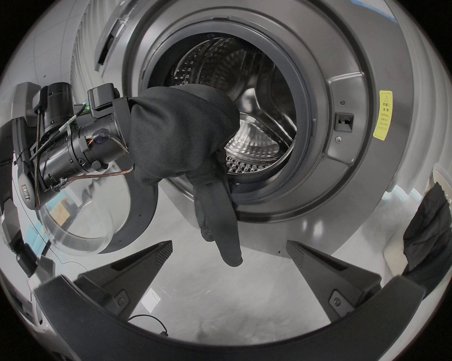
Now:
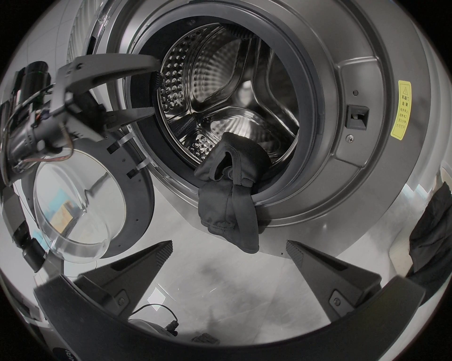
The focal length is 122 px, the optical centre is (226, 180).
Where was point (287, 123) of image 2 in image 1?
[286, 128]
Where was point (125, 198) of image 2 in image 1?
[130, 192]
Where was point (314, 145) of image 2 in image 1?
[308, 145]
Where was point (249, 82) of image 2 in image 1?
[253, 89]
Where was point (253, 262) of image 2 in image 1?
[250, 261]
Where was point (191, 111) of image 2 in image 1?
hidden
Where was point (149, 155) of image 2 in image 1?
hidden
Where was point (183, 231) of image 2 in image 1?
[182, 230]
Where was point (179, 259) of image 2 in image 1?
[177, 258]
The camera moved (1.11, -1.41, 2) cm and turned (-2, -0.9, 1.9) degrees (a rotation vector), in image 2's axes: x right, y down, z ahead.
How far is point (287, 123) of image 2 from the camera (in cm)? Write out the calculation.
In image 1: (286, 128)
Lens distortion: too large to triangulate
Depth: about 34.9 cm
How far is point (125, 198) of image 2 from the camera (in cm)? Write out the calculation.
In image 1: (130, 192)
Lens distortion: too large to triangulate
Depth: about 26.4 cm
